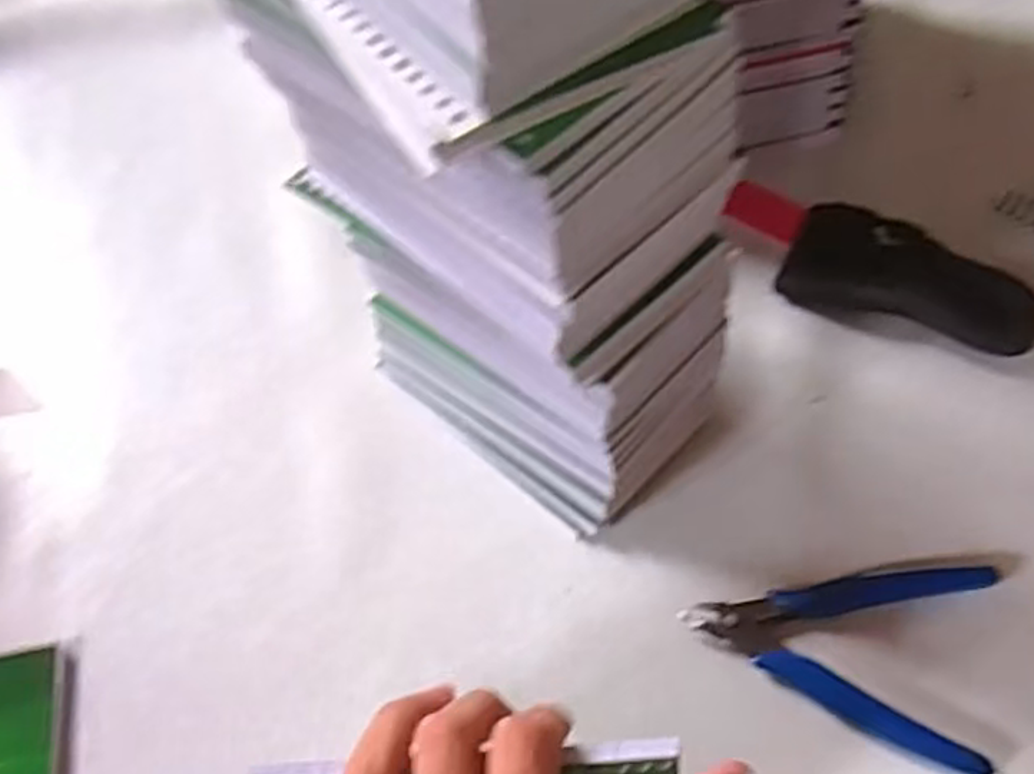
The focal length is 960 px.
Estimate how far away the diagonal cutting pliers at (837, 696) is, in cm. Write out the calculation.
Edges: (683, 614), (993, 773)
Physical span parallel to the image plane ≈ 13.8 cm
Span in pixels = √((993 − 683)² + (773 − 614)²) = 348 px
Distance = focal length × physical span ÷ span in pixels = 960 × 13.8 ÷ 348 = 38.1 cm
